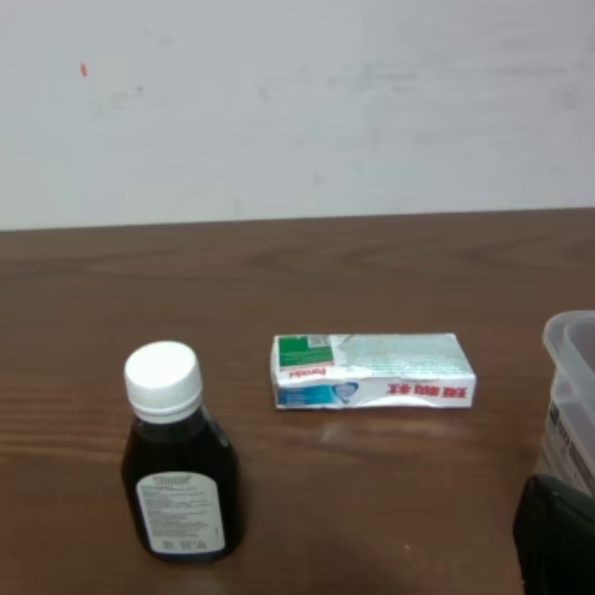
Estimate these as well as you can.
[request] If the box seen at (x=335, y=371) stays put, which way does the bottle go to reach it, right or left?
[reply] right
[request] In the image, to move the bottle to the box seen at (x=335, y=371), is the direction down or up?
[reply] up
